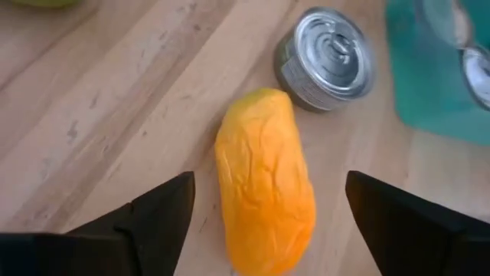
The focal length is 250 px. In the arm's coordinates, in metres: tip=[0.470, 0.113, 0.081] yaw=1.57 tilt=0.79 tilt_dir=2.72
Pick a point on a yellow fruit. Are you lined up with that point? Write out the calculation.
Yellow fruit: pixel (268, 196)
Where the gripper would land if it went straight down: (244, 191)
Offset right in the image ≈ 0.012 m
Offset up in the image ≈ -0.003 m
Image right, in the arm's axes = (cos(yaw), sin(yaw)) = (cos(1.57), sin(1.57)) = (0.001, 1.000)
Image up, in the arm's axes = (-sin(yaw), cos(yaw)) = (-1.000, 0.001)
Move = offset right · image right + offset up · image up = 0.012 · (0.001, 1.000) + (-0.003) · (-1.000, 0.001) = (0.003, 0.012) m
Goal = tip + move = (0.470, 0.113) + (0.003, 0.012) = (0.473, 0.125) m
Length of the move = √(0.003² + 0.012²) = 0.012 m
Lined up (within 0.02 m)? 0.012 < 0.02, so yes
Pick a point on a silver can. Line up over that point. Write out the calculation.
Silver can: pixel (324, 58)
Where the gripper would land if it went straight down: (244, 191)
Offset right in the image ≈ 0.069 m
Offset up in the image ≈ 0.110 m
Image right, in the arm's axes = (cos(yaw), sin(yaw)) = (cos(1.57), sin(1.57)) = (0.001, 1.000)
Image up, in the arm's axes = (-sin(yaw), cos(yaw)) = (-1.000, 0.001)
Move = offset right · image right + offset up · image up = 0.069 · (0.001, 1.000) + 0.110 · (-1.000, 0.001) = (-0.110, 0.069) m
Goal = tip + move = (0.470, 0.113) + (-0.110, 0.069) = (0.360, 0.182) m
Length of the move = √((-0.110)² + 0.069²) = 0.130 m
Lined up already (within 0.02 m)? 0.130 ≥ 0.02, so no
